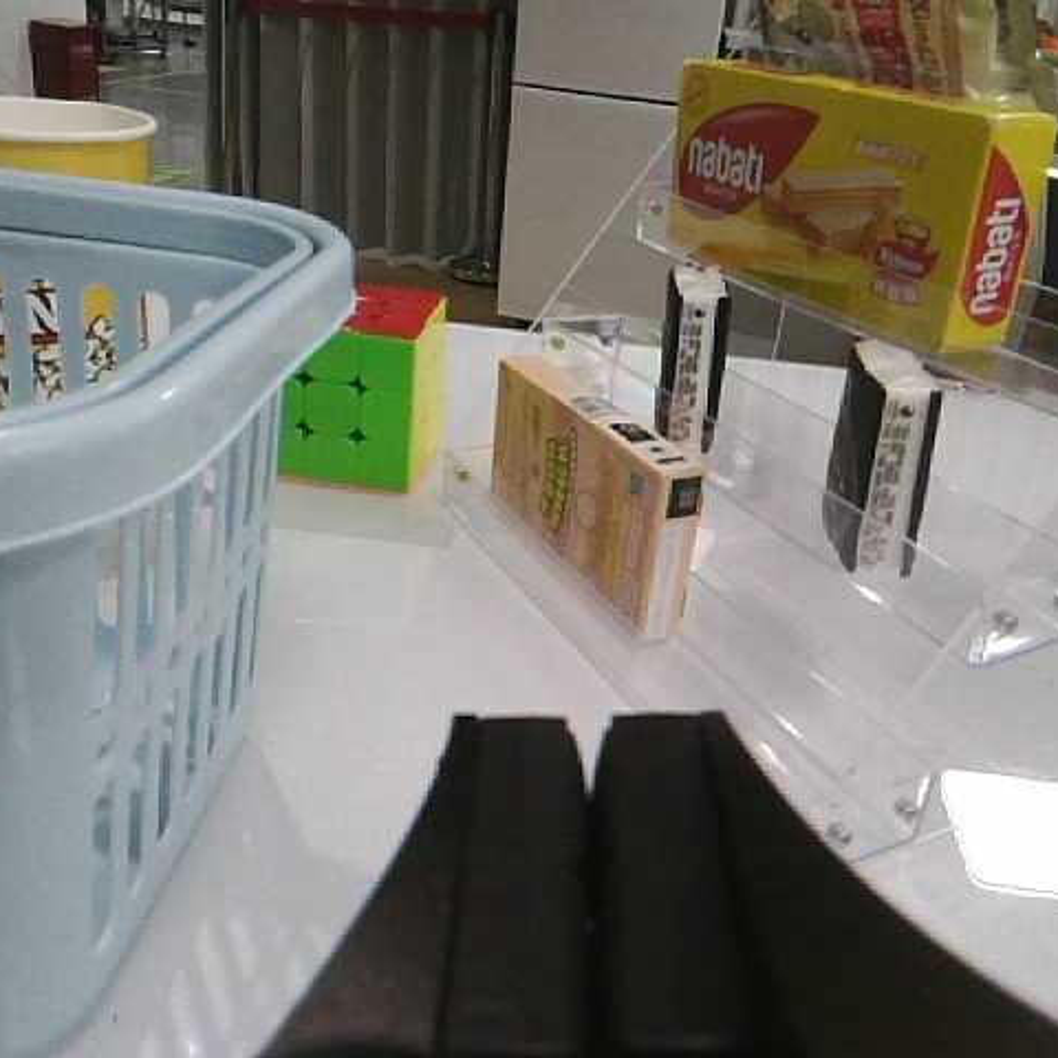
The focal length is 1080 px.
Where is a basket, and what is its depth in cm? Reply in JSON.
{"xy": [71, 534], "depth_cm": 20.7}
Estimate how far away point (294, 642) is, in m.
0.466
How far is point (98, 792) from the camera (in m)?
0.258
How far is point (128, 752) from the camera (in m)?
0.273
